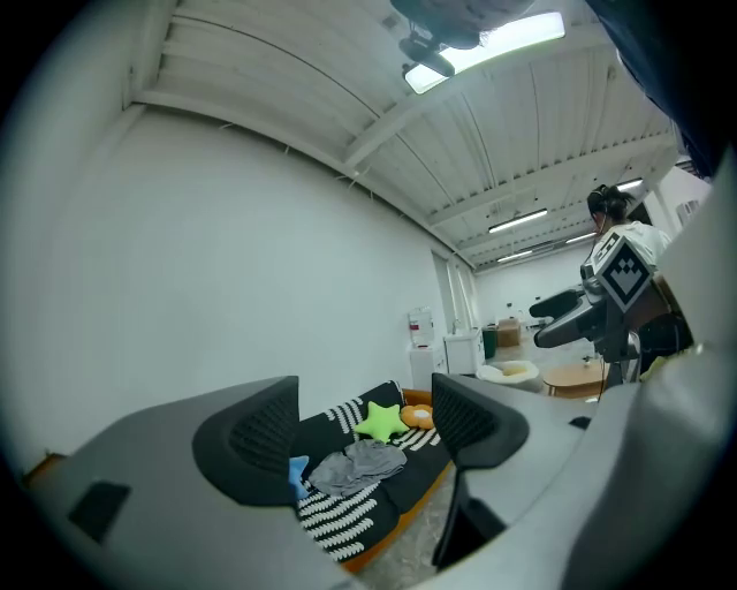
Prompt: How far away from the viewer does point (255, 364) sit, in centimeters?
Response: approximately 85.1 cm

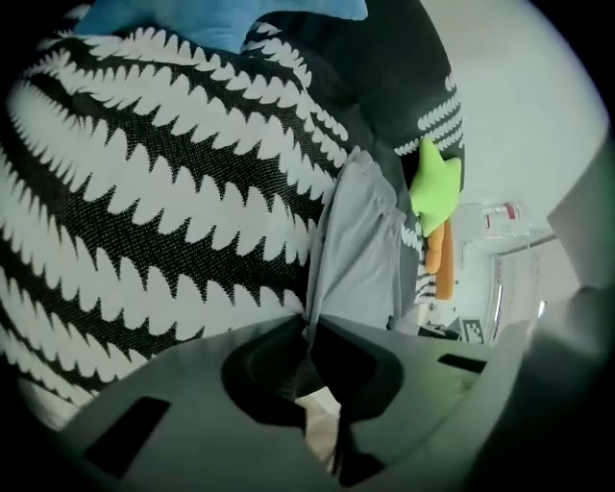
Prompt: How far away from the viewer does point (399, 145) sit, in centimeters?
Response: approximately 37.8 cm

